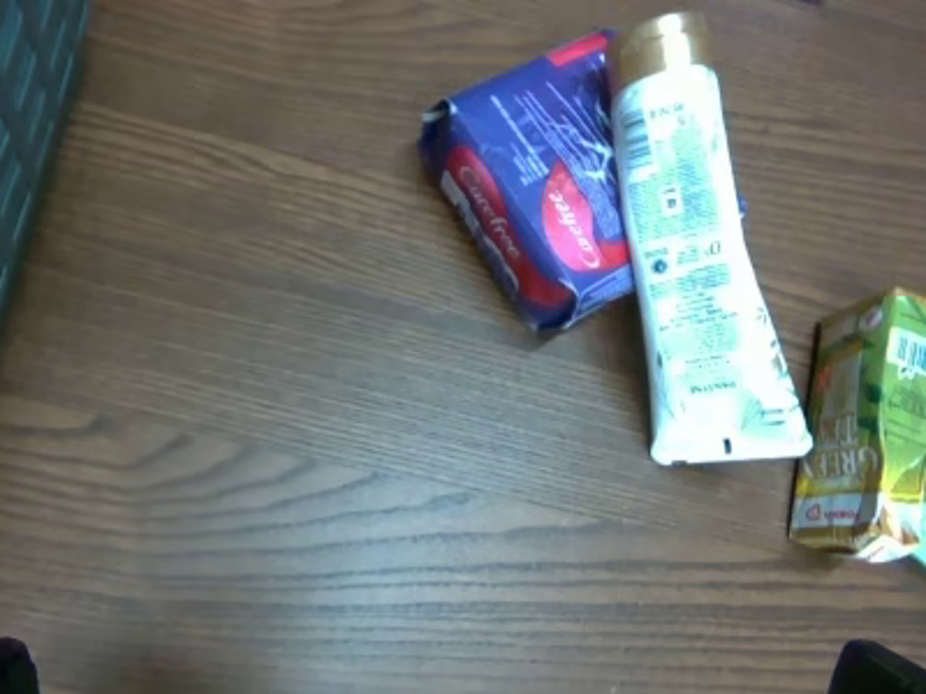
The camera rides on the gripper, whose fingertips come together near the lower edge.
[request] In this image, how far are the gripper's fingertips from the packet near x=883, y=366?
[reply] roughly 370 mm
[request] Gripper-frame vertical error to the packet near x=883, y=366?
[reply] down: 70 mm
